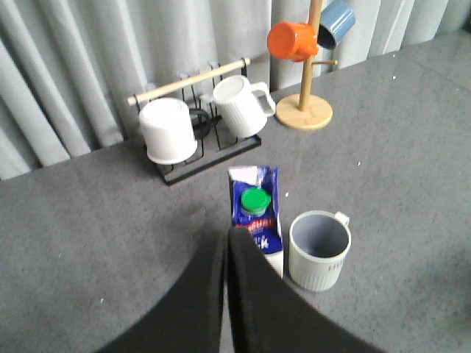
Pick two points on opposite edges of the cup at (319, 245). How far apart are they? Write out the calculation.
Physical size ≈ 11.8 cm
Endpoints: (318, 291), (320, 211)
Size in pixels = √((320 − 318)² + (291 − 211)²) = 80 px
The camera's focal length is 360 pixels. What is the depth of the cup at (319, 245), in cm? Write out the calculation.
Depth = focal length × physical size ÷ size in pixels = 360 × 11.8 ÷ 80 = 53.1 cm
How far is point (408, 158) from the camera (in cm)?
72.0
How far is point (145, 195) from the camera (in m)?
0.702
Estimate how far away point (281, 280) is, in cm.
8.1
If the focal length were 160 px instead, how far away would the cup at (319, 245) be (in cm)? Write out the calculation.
Depth = focal length × physical size ÷ size in pixels = 160 × 11.8 ÷ 80 = 23.6 cm
